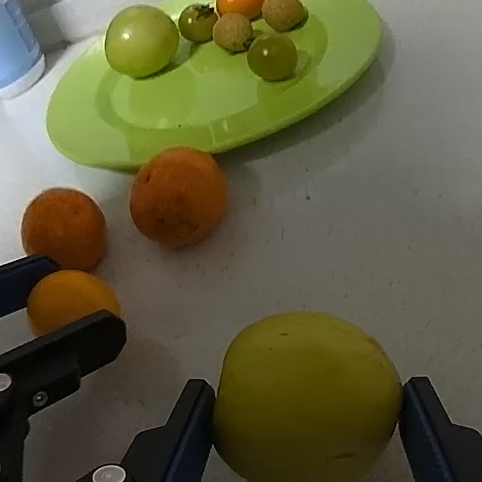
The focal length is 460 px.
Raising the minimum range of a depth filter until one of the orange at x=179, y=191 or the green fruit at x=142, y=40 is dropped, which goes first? the orange
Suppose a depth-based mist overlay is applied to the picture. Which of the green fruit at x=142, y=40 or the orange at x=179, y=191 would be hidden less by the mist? the orange
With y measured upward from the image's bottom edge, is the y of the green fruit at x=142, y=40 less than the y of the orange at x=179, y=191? no
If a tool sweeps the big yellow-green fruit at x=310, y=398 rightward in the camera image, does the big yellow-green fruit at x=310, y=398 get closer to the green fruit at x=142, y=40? no
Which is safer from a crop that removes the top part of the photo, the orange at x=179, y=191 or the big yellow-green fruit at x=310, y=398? the big yellow-green fruit
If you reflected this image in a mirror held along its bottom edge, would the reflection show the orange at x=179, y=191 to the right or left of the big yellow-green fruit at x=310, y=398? left
